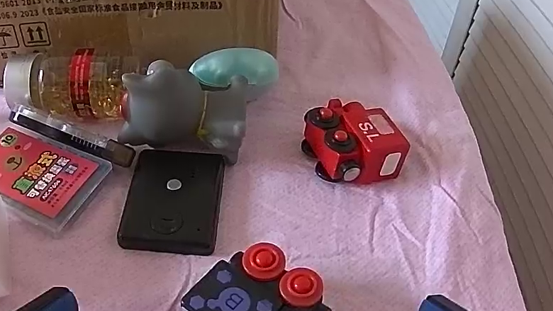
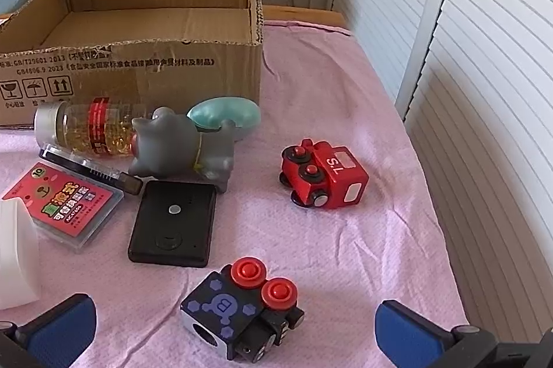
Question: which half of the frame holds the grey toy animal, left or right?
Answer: left

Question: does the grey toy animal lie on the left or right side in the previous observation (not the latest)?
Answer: left

